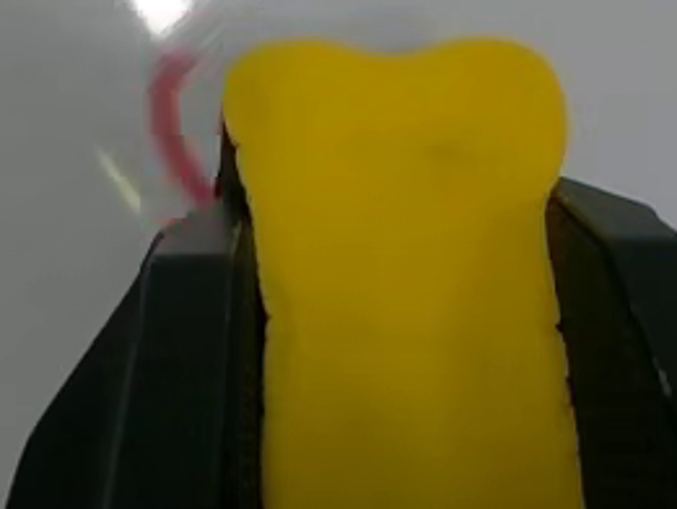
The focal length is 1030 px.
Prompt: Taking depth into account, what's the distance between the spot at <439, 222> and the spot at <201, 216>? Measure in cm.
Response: 2.1

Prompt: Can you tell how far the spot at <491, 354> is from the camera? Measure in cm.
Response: 8.6

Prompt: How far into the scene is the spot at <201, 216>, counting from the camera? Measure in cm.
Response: 9.1

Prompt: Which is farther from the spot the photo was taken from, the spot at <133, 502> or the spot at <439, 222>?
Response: spot at <439, 222>

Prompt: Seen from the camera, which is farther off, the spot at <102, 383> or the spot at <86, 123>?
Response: spot at <86, 123>

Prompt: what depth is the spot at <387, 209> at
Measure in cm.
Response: 9.2

